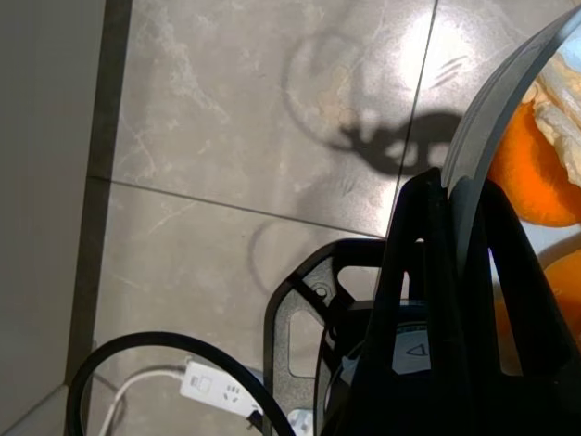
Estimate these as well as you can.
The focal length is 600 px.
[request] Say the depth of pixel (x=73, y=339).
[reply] 878 mm.
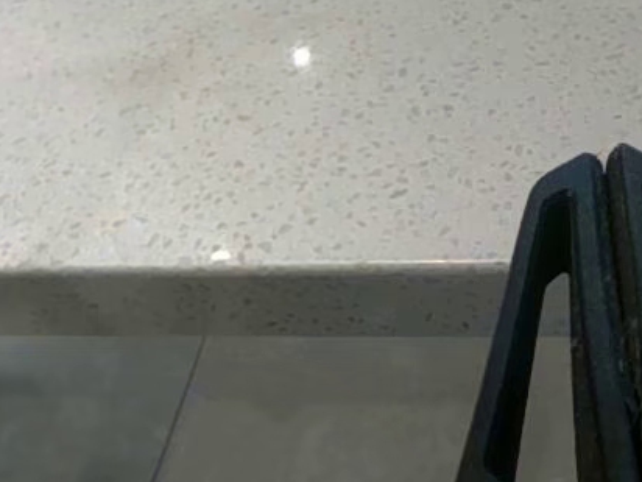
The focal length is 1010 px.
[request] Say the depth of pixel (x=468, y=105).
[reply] 348 mm.
